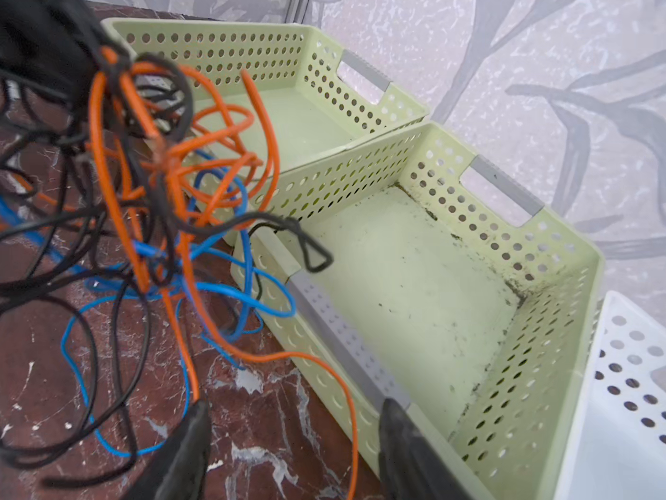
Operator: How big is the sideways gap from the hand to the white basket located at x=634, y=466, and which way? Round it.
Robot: Probably 0.28 m to the right.
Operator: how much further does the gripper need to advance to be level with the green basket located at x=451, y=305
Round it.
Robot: About 0.19 m along the axis.
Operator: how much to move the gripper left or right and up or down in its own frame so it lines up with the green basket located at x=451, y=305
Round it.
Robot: It's 0.15 m to the right and 0.11 m down in the gripper's frame.
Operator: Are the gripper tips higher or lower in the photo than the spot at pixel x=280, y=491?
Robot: In the photo, the gripper tips appear higher than the spot at pixel x=280, y=491.
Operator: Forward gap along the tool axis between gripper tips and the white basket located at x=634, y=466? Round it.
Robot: Approx. 0.09 m.
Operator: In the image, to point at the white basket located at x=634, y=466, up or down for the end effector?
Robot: Should be down.
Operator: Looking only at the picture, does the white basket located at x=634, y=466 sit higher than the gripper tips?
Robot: No.
